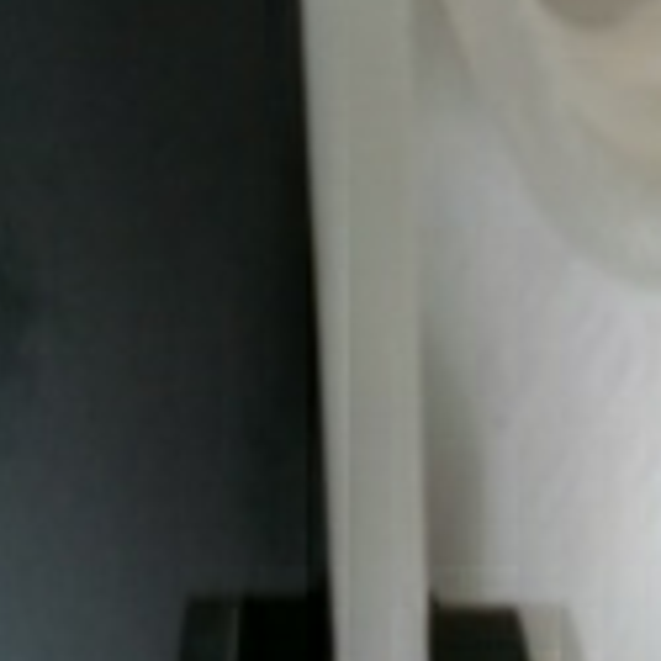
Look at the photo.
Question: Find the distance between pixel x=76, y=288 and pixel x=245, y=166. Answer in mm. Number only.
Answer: 19

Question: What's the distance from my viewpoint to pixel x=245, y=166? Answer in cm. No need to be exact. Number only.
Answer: 8

